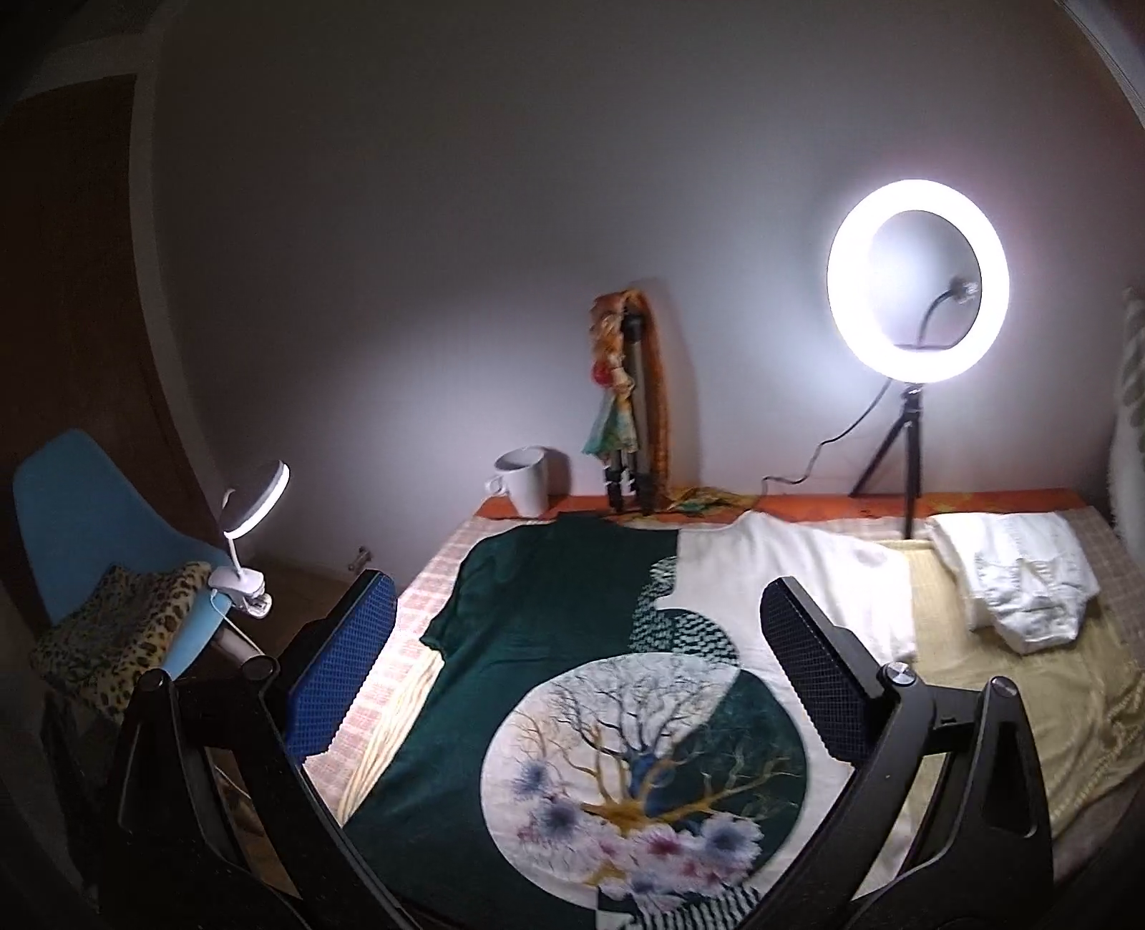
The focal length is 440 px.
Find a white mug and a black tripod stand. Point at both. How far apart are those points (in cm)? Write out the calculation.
White mug: at (522, 476), depth ≈ 68.9 cm
Black tripod stand: at (908, 421), depth ≈ 47.7 cm
Offset across the image ≈ 54.6 cm
Depth offset = 68.9 − 47.7 = 21.2 cm
Total distance = √(offset across the image² + depth offset²) = √(54.6² + 21.2²) = 58.6 cm
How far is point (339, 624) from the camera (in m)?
0.082
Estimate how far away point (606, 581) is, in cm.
54.0
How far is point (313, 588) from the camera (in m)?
1.195
